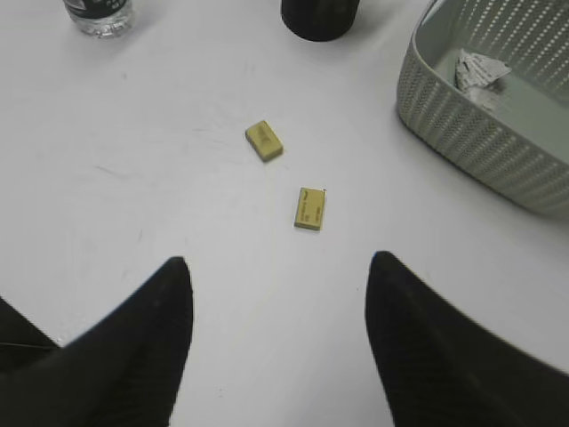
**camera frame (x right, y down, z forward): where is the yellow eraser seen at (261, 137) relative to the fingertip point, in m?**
(-0.020, -0.077, 0.253)

